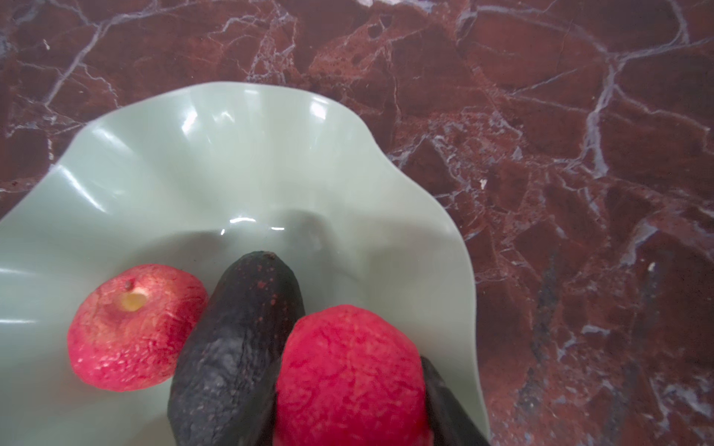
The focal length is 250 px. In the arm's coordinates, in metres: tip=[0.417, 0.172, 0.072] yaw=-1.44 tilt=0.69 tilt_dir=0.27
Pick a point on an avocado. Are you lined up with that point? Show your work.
Avocado: pixel (235, 348)
Going straight down, the gripper lands at: (345, 367)
Gap right in the image ≈ -0.047 m
Gap up in the image ≈ 0.004 m
Image right, in the arm's axes = (cos(yaw), sin(yaw)) = (cos(-1.44), sin(-1.44)) = (0.130, -0.991)
Image up, in the arm's axes = (-sin(yaw), cos(yaw)) = (0.991, 0.130)
Move = gap right × image right + gap up × image up = -0.047 × (0.130, -0.991) + 0.004 × (0.991, 0.130) = (-0.002, 0.047) m
Target = tip + move = (0.417, 0.172) + (-0.002, 0.047) = (0.415, 0.219) m
Distance to move = √((-0.002)² + 0.047²) = 0.047 m
Lined up (within 0.02 m)? 0.047 ≥ 0.02, so no
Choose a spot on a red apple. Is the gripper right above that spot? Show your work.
Red apple: pixel (348, 362)
Going straight down, the gripper lands at: (345, 367)
Gap right in the image ≈ 0.003 m
Gap up in the image ≈ 0.008 m
Image right, in the arm's axes = (cos(yaw), sin(yaw)) = (cos(-1.44), sin(-1.44)) = (0.130, -0.991)
Image up, in the arm's axes = (-sin(yaw), cos(yaw)) = (0.991, 0.130)
Move = gap right × image right + gap up × image up = 0.003 × (0.130, -0.991) + 0.008 × (0.991, 0.130) = (0.008, -0.002) m
Target = tip + move = (0.417, 0.172) + (0.008, -0.002) = (0.425, 0.170) m
Distance to move = √(0.008² + (-0.002)²) = 0.008 m
Lined up (within 0.02 m)? 0.008 < 0.02, so yes
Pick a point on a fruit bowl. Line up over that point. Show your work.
Fruit bowl: pixel (216, 154)
Going straight down, the gripper lands at: (345, 367)
Gap right in the image ≈ -0.072 m
Gap up in the image ≈ 0.092 m
Image right, in the arm's axes = (cos(yaw), sin(yaw)) = (cos(-1.44), sin(-1.44)) = (0.130, -0.991)
Image up, in the arm's axes = (-sin(yaw), cos(yaw)) = (0.991, 0.130)
Move = gap right × image right + gap up × image up = -0.072 × (0.130, -0.991) + 0.092 × (0.991, 0.130) = (0.082, 0.083) m
Target = tip + move = (0.417, 0.172) + (0.082, 0.083) = (0.499, 0.255) m
Distance to move = √(0.082² + 0.083²) = 0.117 m
Lined up before moving (within 0.02 m)? 0.117 ≥ 0.02, so no
